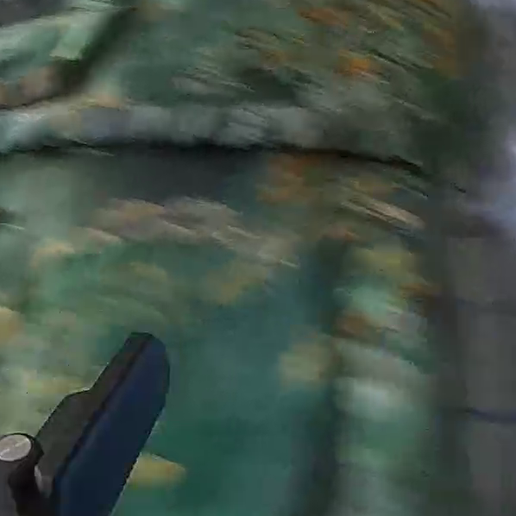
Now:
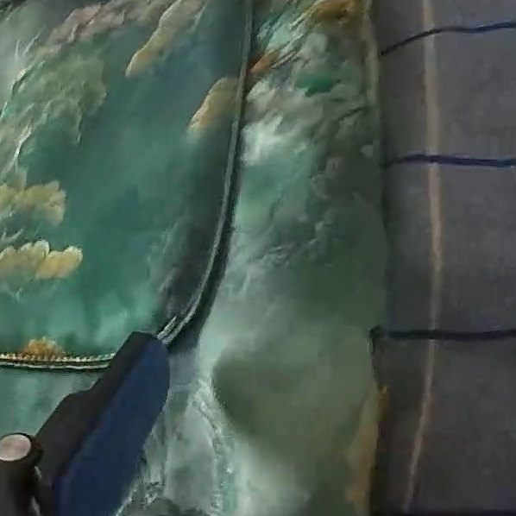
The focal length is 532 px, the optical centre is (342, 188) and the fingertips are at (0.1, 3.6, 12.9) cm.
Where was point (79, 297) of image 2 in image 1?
[181, 505]
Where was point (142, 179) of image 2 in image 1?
[242, 408]
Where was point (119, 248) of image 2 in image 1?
[223, 467]
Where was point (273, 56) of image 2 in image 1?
[363, 320]
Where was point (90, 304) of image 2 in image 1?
[195, 514]
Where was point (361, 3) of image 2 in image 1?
[437, 286]
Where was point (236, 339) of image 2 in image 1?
out of view
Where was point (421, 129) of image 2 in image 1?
[476, 391]
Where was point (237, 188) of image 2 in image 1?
[341, 432]
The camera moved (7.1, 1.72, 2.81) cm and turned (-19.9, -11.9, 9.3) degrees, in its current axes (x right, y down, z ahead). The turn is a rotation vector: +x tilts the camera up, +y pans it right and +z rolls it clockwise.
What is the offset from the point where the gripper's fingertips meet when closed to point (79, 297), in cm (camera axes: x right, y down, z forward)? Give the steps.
Match in image 1: (181, 505)
Lens distortion: noticeable, but triangulation still works here
With the camera's turn undone = (181, 505) rotated by (19.9, 11.9, -9.3) degrees = (340, 295)
Disparity in x = 340 − 79 = 261 px
Pixels from centre = 340 − 342 = -2 px
Depth = (focal length × move right − pixels from centre × move ahead) / disparity = (532 × 7.1 − (-2) × 2.81) / 261 = (3777.2 − (-5.62)) / 261 = 3782.82 / 261 = 14.5 cm
Right of the camera ≈ -8.0 cm
Down from the camera ≈ 3.3 cm
Offset = (right, down, depth) − fingertips = (-8.0, 3.3, 14.5) − (0.1, 3.6, 12.9) = (-8.1, -0.3, 1.6) cm
If I closed now, would that point be between the fingertips? no
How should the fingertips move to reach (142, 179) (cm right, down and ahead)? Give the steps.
Match in image 1: (242, 408)
Lens distortion: noticeable, but triangulation still works here
With the camera's turn undone = (242, 408) rotated by (19.9, 11.9, -9.3) degrees = (377, 214)
Disparity in x = 377 − 142 = 235 px
Pixels from centre = 377 − 342 = 35 px
Depth = (focal length × move right − pixels from centre × move ahead) / disparity = (532 × 7.1 − 35 × 2.81) / 235 = (3777.2 − 98.35) / 235 = 3678.85 / 235 = 15.7 cm
Right of the camera ≈ -6.2 cm
Down from the camera ≈ -0.3 cm
Offset = (right, down, depth) − fingertips = (-6.2, -0.3, 15.7) − (0.1, 3.6, 12.9) = (-6.3, -3.9, 2.8) cm
If I closed now, would that point be between the fingertips? no
